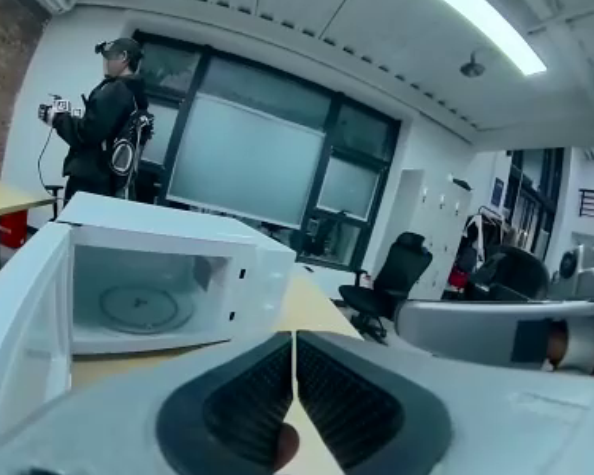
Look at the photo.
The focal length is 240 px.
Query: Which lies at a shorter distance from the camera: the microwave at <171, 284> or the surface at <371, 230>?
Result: the microwave at <171, 284>
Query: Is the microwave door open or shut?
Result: The microwave door is open.
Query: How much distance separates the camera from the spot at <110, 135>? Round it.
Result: approx. 0.95 m
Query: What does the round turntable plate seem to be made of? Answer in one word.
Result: Glass
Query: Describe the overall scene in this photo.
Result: This is an indoor workspace with white walls, dark-framed windows and a bright ceiling light. A white microwave sits on a table in front of the gripper, and someone wearing dark clothes and headgear stands behind it on the left. A black office chair, white lockers and some hanging clothes are towards the right.
